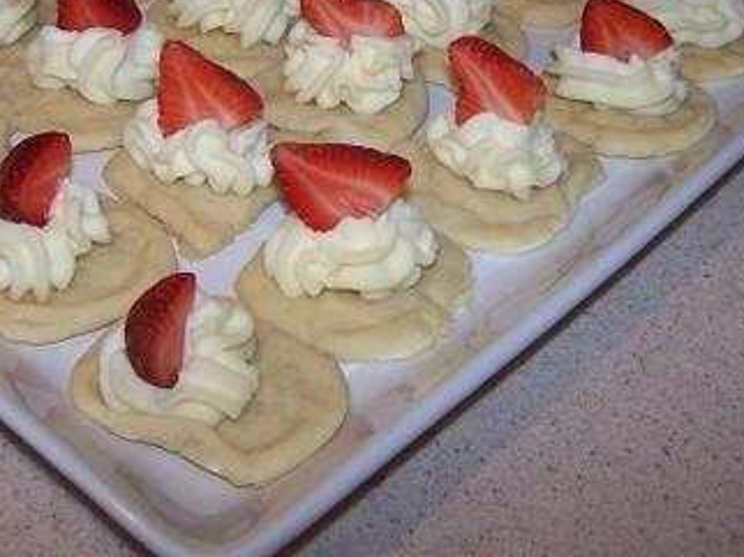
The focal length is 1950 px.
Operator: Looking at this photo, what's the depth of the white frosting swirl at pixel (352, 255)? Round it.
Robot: 48 cm
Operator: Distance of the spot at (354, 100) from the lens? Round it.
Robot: 56 cm
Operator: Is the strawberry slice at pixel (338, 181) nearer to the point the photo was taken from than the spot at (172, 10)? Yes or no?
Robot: yes
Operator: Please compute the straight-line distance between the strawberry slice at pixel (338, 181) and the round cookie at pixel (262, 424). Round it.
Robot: 7 cm
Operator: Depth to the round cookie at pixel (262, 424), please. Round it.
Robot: 45 cm
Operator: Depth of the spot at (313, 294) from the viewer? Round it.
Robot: 49 cm
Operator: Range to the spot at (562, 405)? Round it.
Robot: 46 cm
